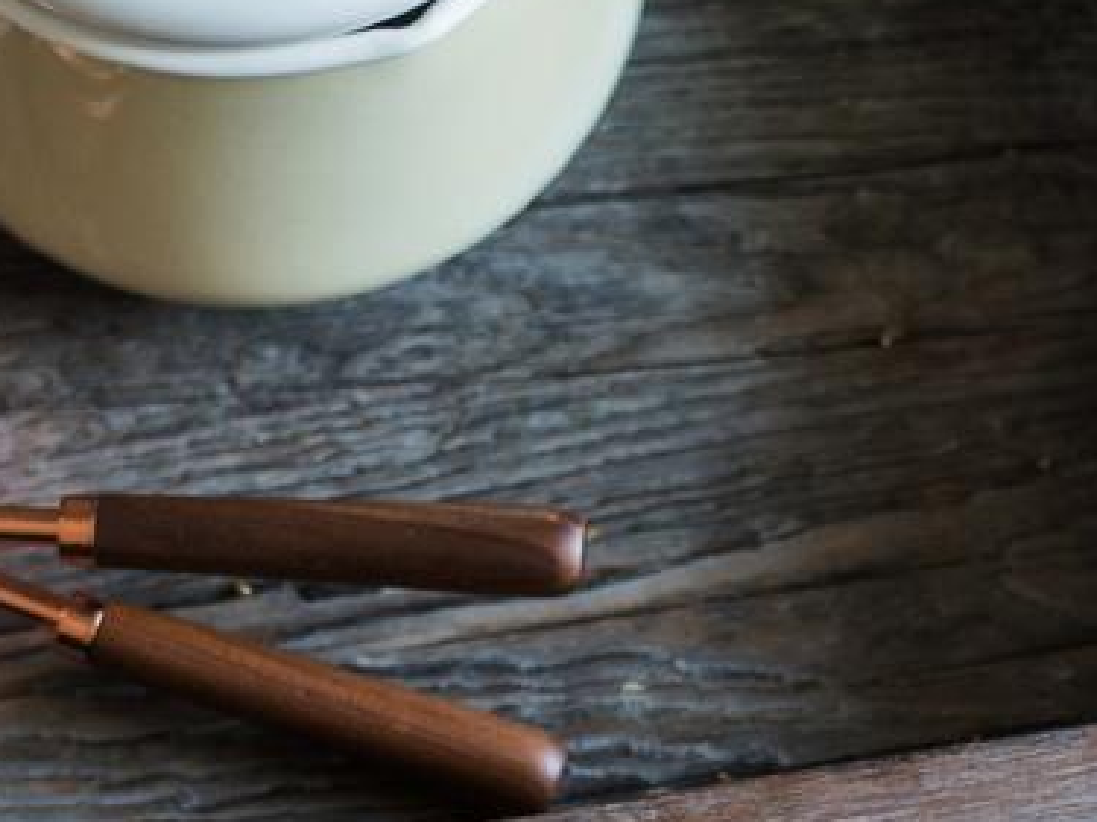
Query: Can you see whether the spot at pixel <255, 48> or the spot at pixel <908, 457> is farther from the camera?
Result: I think the spot at pixel <908, 457>.
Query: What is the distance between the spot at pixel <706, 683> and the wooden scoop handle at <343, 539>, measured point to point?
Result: Estimated: 8.3 cm.
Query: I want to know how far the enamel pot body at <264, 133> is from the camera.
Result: I'd say 79.5 cm.
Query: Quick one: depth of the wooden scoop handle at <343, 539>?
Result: Approximately 83.0 cm.
